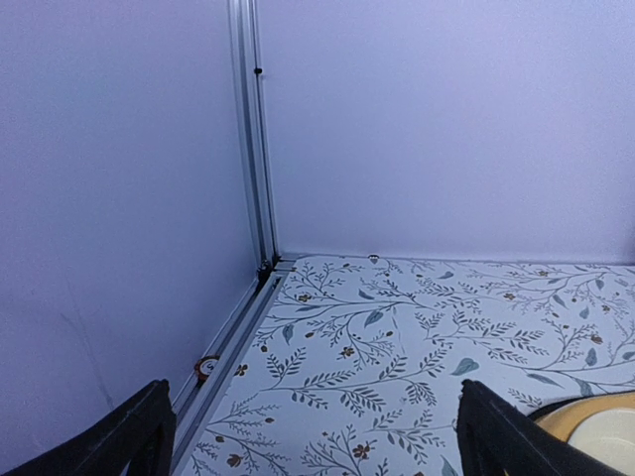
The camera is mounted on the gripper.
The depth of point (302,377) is 0.295 metres.
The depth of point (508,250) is 0.461 metres.
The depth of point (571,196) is 0.405 metres.
